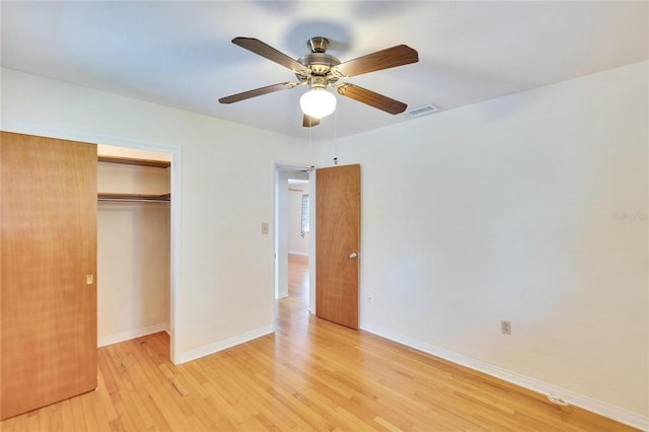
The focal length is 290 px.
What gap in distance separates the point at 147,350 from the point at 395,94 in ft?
11.9

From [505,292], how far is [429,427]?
1321mm

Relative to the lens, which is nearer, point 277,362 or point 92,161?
point 92,161

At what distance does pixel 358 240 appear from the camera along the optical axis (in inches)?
148

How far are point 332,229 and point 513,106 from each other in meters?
2.43

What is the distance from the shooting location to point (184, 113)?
2.96 meters

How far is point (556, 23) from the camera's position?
5.24 ft

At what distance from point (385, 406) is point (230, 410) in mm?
1188

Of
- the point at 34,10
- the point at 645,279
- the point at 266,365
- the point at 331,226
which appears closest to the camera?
the point at 34,10

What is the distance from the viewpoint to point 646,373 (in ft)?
6.63

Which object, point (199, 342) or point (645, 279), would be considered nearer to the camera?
point (645, 279)

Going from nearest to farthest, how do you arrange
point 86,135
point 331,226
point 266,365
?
point 86,135
point 266,365
point 331,226

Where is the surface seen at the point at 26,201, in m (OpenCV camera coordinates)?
(-2.22, -0.11, 2.19)

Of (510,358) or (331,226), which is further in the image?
(331,226)

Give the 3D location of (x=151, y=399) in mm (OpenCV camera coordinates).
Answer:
(-1386, 1467, 2354)

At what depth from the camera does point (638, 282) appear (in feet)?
6.73

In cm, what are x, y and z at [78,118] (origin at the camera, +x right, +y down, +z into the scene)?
(-200, -80, 239)

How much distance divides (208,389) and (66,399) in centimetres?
108

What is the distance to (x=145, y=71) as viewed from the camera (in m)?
2.11

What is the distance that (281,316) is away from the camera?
168 inches

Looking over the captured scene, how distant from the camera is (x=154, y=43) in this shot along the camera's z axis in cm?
175

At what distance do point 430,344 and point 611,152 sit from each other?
7.54 feet

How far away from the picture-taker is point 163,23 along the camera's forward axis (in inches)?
62.1
